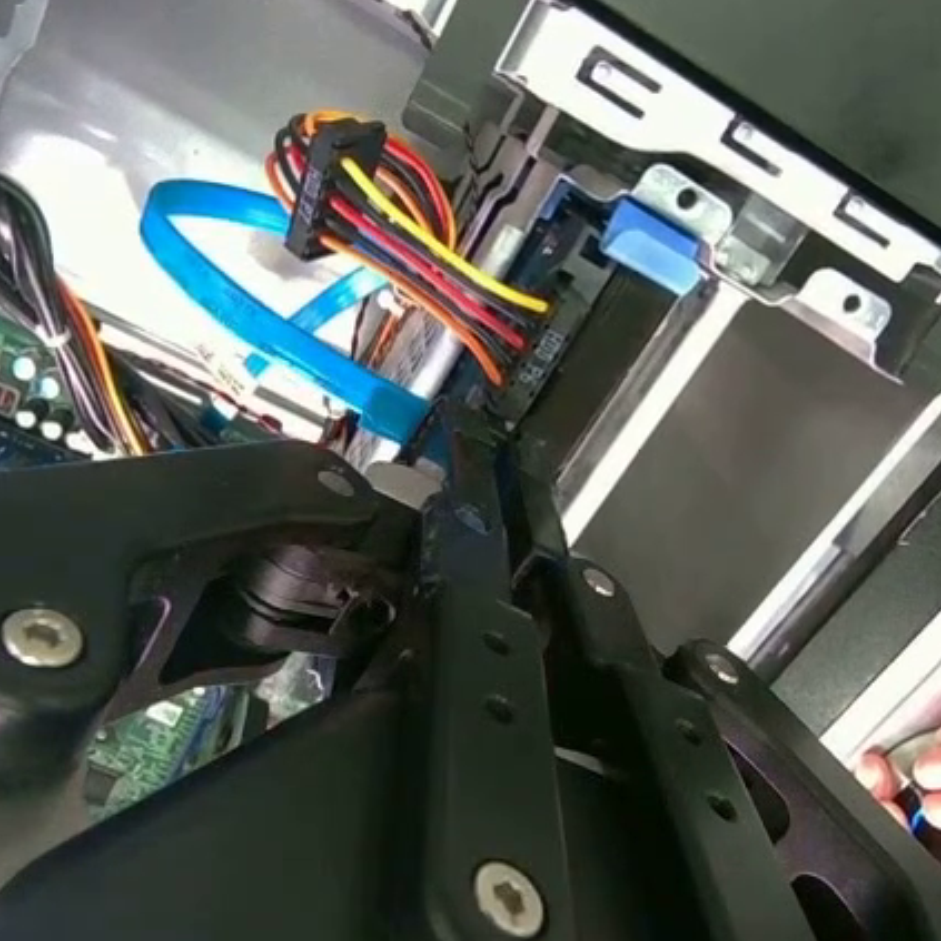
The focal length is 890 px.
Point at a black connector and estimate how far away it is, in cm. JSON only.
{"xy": [339, 141], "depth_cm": 15.1}
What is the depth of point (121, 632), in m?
0.073
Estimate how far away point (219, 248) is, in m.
0.302
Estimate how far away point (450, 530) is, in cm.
11.3
